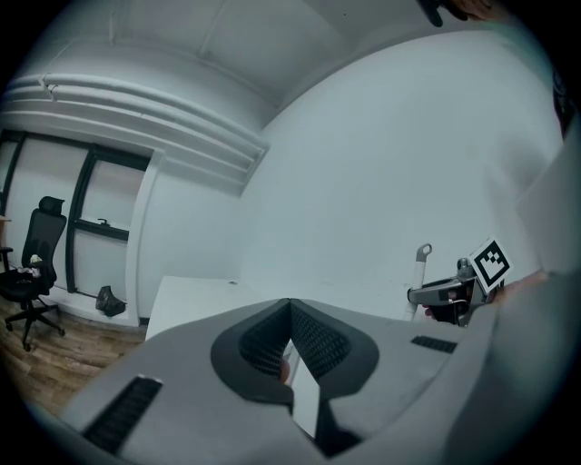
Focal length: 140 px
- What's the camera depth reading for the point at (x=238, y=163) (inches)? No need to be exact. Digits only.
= 60
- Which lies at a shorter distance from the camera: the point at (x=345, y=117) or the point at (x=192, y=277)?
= point at (x=345, y=117)
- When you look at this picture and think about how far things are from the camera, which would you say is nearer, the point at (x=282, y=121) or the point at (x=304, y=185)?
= point at (x=304, y=185)
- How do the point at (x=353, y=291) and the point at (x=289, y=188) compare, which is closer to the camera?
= point at (x=353, y=291)
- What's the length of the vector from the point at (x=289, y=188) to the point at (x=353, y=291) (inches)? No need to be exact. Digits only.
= 27
